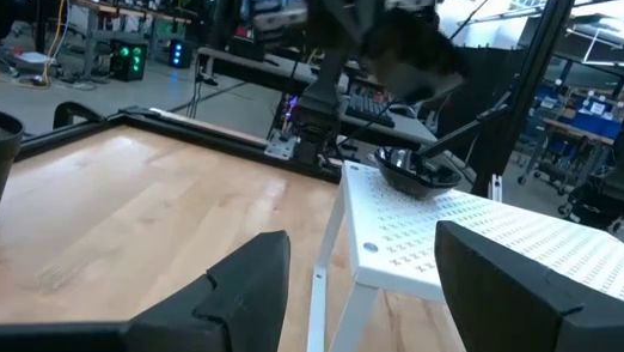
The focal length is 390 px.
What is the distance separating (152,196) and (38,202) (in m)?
0.124

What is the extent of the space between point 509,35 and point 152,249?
4751 millimetres

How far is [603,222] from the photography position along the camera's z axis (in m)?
0.770

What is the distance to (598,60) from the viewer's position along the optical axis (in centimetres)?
425.5

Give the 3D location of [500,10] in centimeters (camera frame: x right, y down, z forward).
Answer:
(208.4, -183.4, 415.8)

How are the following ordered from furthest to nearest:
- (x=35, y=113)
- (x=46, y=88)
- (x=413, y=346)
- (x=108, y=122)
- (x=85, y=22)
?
1. (x=85, y=22)
2. (x=46, y=88)
3. (x=35, y=113)
4. (x=108, y=122)
5. (x=413, y=346)

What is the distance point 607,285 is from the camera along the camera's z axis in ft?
0.945

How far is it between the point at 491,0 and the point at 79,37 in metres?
4.613

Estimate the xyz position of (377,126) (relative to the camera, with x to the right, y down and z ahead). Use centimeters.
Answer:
(19.6, -14.9, 115.5)

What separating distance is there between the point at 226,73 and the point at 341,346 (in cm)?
108.3

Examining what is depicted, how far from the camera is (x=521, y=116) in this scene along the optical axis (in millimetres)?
711

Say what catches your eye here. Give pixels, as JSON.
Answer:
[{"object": "raised mat", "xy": [500, 236]}]

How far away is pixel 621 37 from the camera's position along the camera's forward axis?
410.9cm

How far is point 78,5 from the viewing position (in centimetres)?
372.8

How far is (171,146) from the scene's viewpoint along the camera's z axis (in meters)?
0.715

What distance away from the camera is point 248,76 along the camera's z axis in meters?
1.177

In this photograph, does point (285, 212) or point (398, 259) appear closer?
point (398, 259)

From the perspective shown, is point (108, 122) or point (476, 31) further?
point (476, 31)
